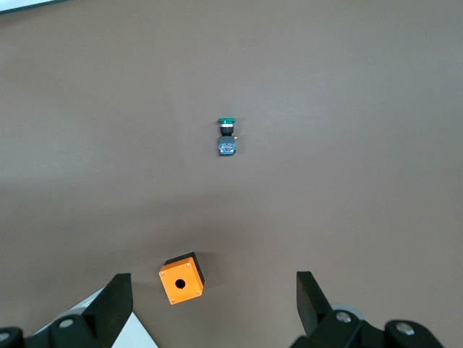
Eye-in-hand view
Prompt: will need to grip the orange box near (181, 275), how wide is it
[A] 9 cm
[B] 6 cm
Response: A

